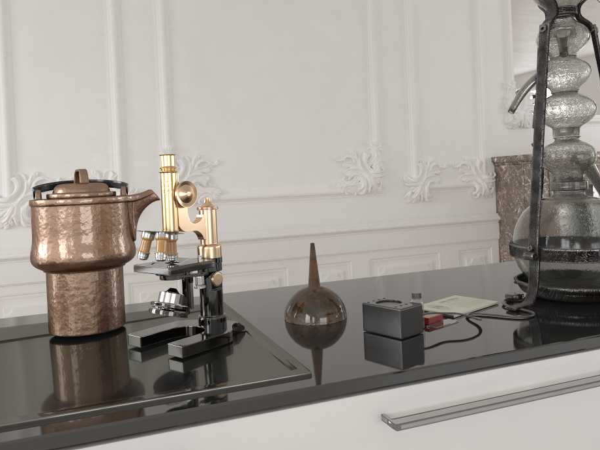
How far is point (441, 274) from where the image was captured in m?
1.42

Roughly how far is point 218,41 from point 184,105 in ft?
1.53

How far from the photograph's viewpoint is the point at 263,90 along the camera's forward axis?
3.67 metres

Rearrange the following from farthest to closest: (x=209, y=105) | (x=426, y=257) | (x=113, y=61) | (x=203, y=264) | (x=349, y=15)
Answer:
1. (x=426, y=257)
2. (x=349, y=15)
3. (x=209, y=105)
4. (x=113, y=61)
5. (x=203, y=264)

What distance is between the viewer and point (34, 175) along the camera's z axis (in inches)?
127

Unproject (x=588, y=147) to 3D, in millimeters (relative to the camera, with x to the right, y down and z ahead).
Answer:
(530, -142, 1052)

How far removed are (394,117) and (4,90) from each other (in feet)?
8.06

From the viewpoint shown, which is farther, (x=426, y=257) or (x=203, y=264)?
(x=426, y=257)

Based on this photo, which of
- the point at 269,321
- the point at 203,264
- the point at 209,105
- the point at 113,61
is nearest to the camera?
the point at 203,264

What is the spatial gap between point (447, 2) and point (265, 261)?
230cm

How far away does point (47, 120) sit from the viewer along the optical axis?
10.6 feet

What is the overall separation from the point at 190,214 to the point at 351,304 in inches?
101

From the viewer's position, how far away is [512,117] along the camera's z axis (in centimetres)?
433

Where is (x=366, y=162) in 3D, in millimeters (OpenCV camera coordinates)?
(453, -427, 3928)

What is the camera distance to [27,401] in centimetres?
71

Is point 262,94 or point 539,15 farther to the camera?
point 539,15

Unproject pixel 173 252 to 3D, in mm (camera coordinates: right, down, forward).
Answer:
(-193, 41, 880)

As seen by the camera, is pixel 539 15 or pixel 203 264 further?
pixel 539 15

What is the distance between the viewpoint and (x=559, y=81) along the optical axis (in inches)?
41.6

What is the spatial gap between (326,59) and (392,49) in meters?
0.52

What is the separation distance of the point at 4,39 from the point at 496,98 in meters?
3.35

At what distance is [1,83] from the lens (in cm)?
312

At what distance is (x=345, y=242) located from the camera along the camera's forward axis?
3914mm
